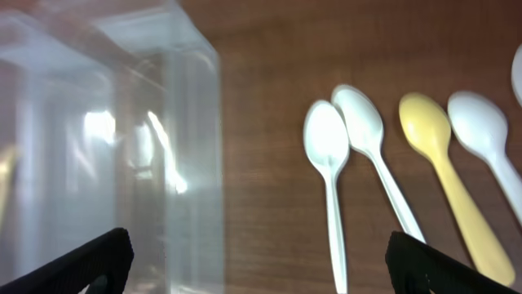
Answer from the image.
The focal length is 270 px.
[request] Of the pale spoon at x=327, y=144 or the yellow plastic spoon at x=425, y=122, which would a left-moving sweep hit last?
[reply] the pale spoon
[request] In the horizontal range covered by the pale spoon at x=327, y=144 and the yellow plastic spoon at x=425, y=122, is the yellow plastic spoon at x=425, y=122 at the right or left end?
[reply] right
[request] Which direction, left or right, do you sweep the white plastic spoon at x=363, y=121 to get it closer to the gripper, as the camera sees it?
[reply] left
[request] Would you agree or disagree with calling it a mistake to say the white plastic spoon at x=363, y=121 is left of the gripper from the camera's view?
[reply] agree
